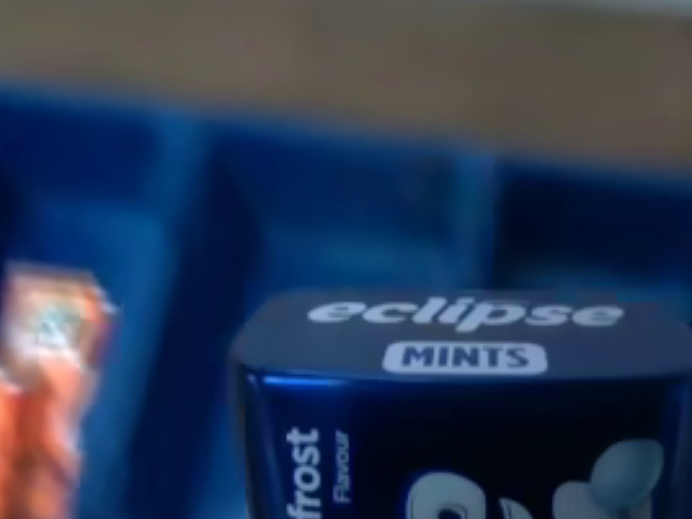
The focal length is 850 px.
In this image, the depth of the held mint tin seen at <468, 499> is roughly 2.6 in.
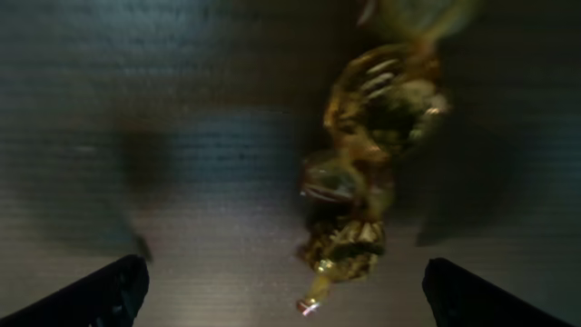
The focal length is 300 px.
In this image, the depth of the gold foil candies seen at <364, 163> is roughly 2.7 in.
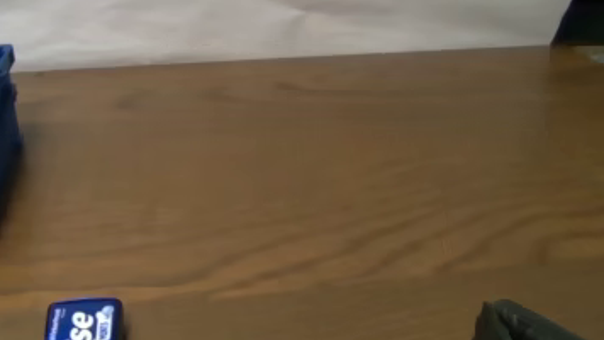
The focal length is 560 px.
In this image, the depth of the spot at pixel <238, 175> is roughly 17.2 in.
